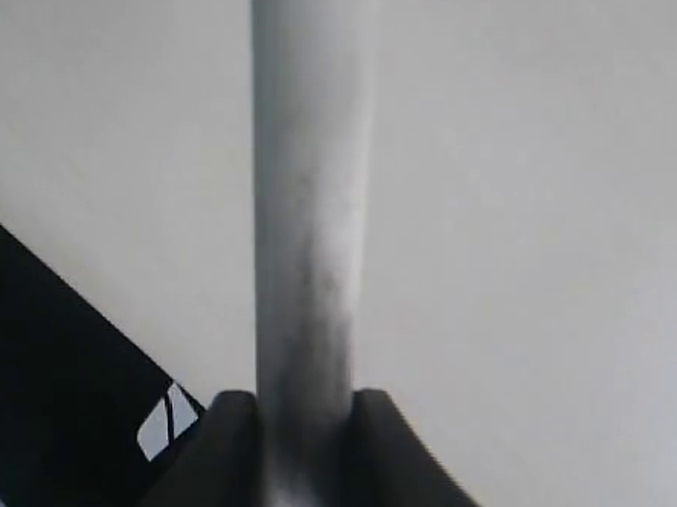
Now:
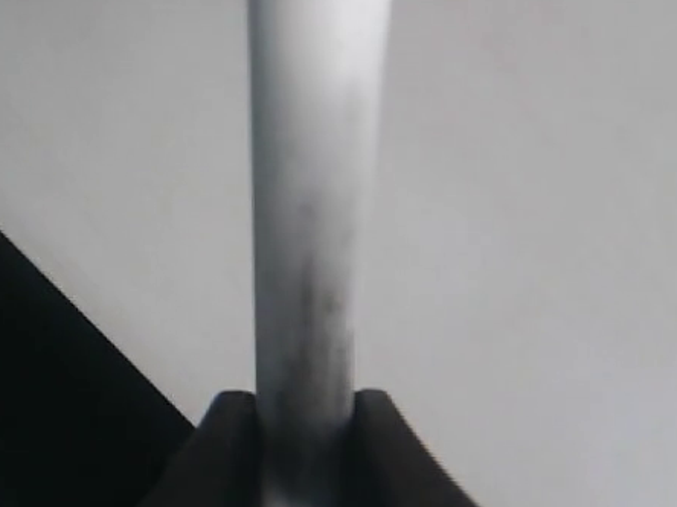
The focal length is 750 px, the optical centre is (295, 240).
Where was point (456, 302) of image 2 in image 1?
[508, 246]
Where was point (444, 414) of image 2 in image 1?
[483, 380]
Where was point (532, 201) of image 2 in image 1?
[636, 110]
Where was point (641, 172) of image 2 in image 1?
out of view
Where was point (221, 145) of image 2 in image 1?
[173, 20]
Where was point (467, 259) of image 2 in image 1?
[528, 190]
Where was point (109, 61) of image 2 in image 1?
out of view
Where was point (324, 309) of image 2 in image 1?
moved
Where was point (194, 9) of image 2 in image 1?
out of view
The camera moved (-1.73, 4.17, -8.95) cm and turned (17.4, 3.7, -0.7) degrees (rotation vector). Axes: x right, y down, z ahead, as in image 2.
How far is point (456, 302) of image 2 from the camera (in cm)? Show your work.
Match in image 1: (508, 246)
Lens distortion: small
Corrected for the turn = (508, 246) rotated by (-17.4, -3.7, 0.7) degrees = (464, 482)
Disparity in y = 482 − 302 = 180 px
Pixels from centre = 482 − 240 = 242 px
Depth = (focal length × move down − pixels from centre × move ahead) ÷ disparity = (750 × 4.17 − 242 × (-8.95)) ÷ 180 = (3127.5 − (-2165.9)) ÷ 180 = 5293.4 ÷ 180 = 29.4 cm
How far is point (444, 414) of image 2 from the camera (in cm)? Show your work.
Match in image 1: (483, 380)
Lens distortion: small
Corrected for the turn = (483, 380) rotated by (-17.4, -3.7, 0.7) degrees = (447, 636)
Disparity in y = 636 − 414 = 222 px
Pixels from centre = 636 − 240 = 396 px
Depth = (focal length × move down − pixels from centre × move ahead) ÷ disparity = (750 × 4.17 − 396 × (-8.95)) ÷ 222 = (3127.5 − (-3544.2)) ÷ 222 = 6671.7 ÷ 222 = 30.1 cm
